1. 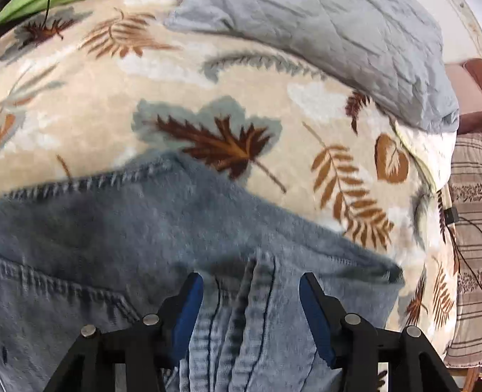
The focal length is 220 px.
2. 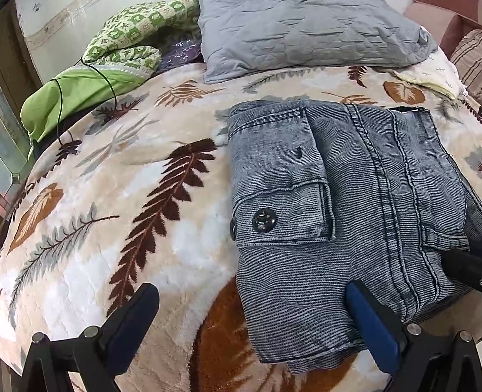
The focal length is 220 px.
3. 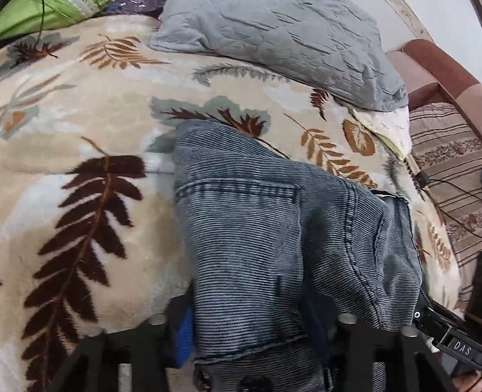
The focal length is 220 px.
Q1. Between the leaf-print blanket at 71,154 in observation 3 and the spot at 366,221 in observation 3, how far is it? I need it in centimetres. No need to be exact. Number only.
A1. 23

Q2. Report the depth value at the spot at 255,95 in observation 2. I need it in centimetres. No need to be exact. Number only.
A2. 36

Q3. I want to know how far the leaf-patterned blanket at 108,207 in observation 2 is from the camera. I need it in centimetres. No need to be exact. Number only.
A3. 21

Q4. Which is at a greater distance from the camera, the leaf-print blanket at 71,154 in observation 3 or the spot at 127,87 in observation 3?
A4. spot at 127,87 in observation 3

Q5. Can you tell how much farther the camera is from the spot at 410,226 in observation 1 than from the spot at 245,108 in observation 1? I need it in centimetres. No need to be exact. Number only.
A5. 4

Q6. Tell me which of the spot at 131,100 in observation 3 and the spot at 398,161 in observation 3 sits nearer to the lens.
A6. spot at 131,100 in observation 3

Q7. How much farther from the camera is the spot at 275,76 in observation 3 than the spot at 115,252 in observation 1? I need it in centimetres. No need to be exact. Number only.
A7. 28

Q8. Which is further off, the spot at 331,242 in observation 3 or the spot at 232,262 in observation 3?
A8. spot at 331,242 in observation 3

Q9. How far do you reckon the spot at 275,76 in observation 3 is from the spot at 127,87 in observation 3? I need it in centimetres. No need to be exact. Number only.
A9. 29

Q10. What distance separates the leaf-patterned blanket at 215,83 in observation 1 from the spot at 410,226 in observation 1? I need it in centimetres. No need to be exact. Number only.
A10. 35

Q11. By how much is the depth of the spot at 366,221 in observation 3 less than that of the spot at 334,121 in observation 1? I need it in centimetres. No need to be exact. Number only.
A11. 15

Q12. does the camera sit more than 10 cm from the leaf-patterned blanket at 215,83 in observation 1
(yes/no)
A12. yes

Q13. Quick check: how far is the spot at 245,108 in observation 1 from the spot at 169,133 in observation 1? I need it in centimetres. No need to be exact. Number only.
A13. 9

